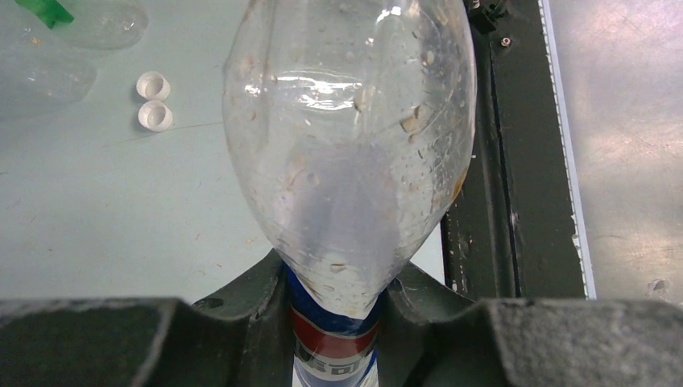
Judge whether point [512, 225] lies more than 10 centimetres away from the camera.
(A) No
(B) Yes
B
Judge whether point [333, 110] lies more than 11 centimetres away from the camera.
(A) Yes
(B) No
B
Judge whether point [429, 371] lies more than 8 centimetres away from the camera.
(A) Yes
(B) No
B
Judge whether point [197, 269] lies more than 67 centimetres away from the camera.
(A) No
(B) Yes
A
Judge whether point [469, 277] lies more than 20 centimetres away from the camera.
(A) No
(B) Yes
B
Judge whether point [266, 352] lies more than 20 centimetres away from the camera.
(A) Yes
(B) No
B
